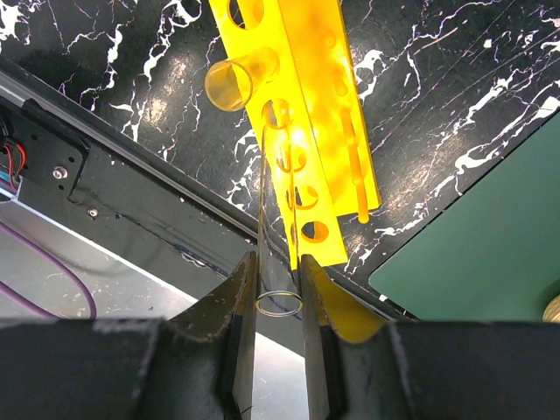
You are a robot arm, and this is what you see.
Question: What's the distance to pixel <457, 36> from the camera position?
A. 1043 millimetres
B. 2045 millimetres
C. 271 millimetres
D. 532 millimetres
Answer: C.

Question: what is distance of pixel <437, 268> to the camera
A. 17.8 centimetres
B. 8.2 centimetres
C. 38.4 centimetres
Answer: C.

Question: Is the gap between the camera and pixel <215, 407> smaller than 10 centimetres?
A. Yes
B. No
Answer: A.

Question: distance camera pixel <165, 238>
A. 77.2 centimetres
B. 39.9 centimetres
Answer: B.

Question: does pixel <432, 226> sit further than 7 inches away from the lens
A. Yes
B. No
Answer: A.

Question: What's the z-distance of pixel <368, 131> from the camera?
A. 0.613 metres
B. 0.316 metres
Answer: B.

